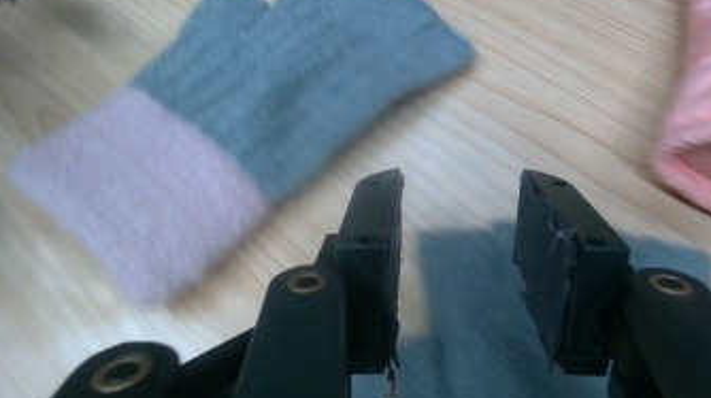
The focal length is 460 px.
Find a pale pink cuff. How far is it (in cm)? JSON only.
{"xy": [130, 177], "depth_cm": 15.5}
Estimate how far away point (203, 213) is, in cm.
15.0
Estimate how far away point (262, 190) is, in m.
0.156
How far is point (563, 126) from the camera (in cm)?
17.8
